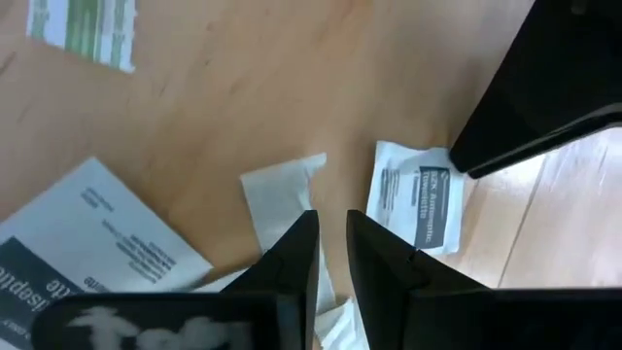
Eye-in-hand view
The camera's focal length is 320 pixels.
[request] Which is at a greater distance from the camera, the white paper strip at (282, 190) or the point at (468, 22)?
[reply] point at (468, 22)
[request] Is the point at (263, 185) nearer to the point the photo was taken from than the point at (307, 237)?
[reply] No.
[request] Is the separation between the point at (147, 234) and the camera under 7 inches?
[reply] Yes.
[request] Depth order question: does the point at (154, 124) come after the point at (149, 322) going away from the camera?
[reply] Yes.
[request] Less than 3 inches from the camera: is that where the point at (274, 95) is?
[reply] No.
